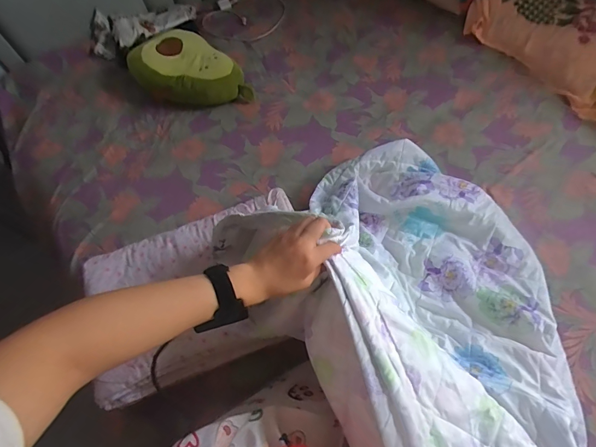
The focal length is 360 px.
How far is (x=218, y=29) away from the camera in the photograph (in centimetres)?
123.9

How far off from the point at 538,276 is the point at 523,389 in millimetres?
244

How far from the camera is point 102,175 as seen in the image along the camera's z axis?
0.970 meters

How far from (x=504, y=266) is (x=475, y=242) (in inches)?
2.92

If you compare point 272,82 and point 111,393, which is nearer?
point 111,393

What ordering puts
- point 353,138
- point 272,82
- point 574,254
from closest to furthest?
point 574,254 → point 353,138 → point 272,82

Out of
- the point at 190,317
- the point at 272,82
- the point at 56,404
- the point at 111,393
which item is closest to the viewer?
the point at 56,404

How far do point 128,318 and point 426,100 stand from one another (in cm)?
101.8

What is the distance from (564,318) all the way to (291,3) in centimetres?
123.6

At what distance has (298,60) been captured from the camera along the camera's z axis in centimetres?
116.8

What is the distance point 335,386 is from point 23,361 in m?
0.352

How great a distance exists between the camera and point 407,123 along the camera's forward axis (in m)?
1.019

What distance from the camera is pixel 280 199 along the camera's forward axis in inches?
31.94

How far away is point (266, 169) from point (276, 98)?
0.865 feet

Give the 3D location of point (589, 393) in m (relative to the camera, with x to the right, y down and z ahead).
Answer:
(0.553, 0.322, 0.678)

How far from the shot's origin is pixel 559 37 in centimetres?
105.7

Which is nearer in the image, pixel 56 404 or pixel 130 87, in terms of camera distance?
pixel 56 404

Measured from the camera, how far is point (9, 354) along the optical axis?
278 millimetres

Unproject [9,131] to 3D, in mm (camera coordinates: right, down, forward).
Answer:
(-858, -274, 1062)

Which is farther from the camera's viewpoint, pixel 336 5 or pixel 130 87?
pixel 336 5

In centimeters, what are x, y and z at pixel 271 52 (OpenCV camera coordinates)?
(-8.8, -56.6, 118.4)

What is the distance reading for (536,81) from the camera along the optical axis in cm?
106.3

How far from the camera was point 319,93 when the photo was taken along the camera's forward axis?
1.093 metres
